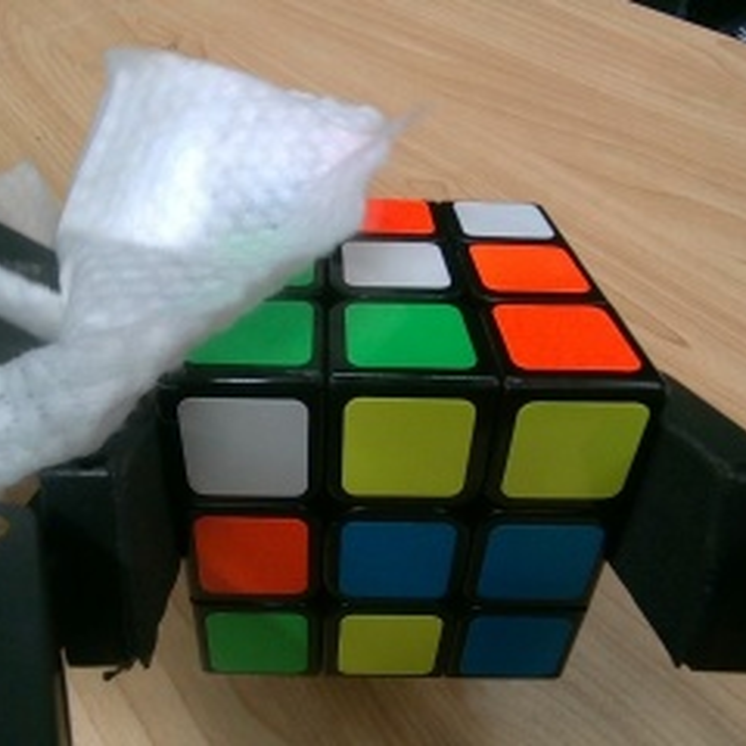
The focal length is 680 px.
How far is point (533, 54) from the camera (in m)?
0.314
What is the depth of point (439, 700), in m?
0.139
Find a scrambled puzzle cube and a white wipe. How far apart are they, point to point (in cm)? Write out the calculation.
Scrambled puzzle cube: pixel (408, 418), depth: about 7.2 cm
White wipe: pixel (225, 166), depth: about 8.7 cm
Difference in the image plane: about 3.8 cm
Depth difference = 8.7 - 7.2 = 1.5 cm
Distance = sqrt(difference in the image plane^2 + depth difference^2) = sqrt(3.8^2 + 1.5^2) = 4.1 cm
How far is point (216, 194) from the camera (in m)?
0.086
